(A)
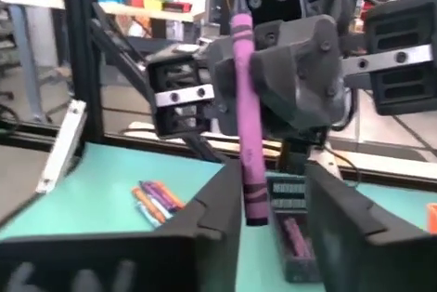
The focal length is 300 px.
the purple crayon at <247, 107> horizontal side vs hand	left
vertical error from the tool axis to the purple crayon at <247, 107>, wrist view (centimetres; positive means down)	-2.1
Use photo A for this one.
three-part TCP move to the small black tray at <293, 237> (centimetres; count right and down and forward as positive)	4.7, 21.7, 21.9
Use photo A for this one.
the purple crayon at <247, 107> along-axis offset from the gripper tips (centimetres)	1.7
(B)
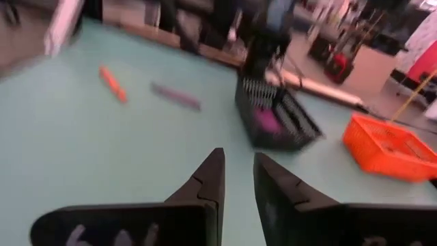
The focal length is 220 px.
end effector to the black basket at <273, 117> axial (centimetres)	31.2
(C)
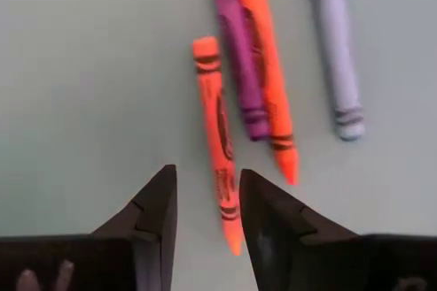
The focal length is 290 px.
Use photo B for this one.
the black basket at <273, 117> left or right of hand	right
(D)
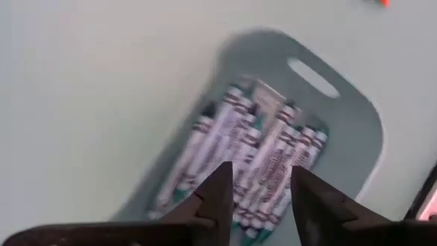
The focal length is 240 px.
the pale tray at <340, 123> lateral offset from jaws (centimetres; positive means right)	5.8
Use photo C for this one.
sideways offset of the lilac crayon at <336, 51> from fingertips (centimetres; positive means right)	4.0
